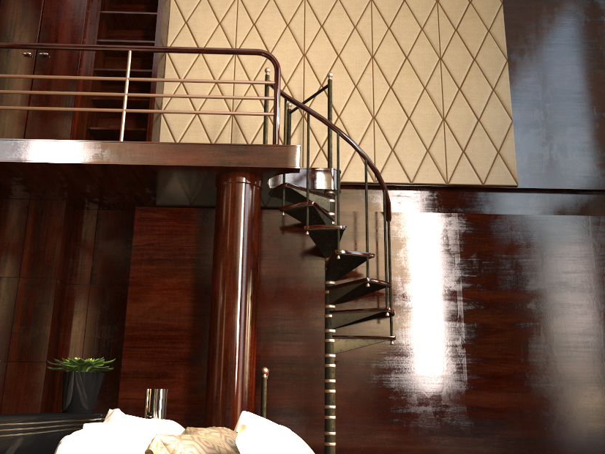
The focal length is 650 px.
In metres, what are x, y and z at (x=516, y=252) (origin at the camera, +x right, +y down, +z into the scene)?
(1.55, 0.18, 4.67)

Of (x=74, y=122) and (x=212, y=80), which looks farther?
(x=74, y=122)

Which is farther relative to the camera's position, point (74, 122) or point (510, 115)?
point (510, 115)

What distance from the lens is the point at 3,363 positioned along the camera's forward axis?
4673 millimetres

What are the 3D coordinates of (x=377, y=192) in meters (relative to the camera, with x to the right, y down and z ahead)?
(0.64, -0.29, 5.46)

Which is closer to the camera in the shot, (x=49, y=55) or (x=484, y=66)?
(x=49, y=55)

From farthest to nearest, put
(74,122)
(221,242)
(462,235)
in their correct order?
(74,122)
(462,235)
(221,242)

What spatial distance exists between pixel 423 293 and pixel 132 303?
2035mm

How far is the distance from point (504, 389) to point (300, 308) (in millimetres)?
1488

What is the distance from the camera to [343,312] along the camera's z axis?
4449 millimetres

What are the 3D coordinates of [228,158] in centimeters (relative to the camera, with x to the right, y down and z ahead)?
(-49, -45, 429)

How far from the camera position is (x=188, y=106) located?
5517mm

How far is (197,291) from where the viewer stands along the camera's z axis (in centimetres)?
453

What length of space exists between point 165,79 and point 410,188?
2.22 m

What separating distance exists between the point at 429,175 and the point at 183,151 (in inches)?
85.2

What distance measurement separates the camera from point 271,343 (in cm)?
445

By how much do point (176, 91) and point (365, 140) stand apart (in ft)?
5.49

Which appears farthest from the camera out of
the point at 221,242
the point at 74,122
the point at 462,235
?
the point at 74,122

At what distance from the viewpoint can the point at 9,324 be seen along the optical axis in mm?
4752

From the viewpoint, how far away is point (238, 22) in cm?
575

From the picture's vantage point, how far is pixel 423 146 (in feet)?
18.0

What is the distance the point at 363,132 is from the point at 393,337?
6.17 ft

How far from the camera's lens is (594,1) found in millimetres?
5939
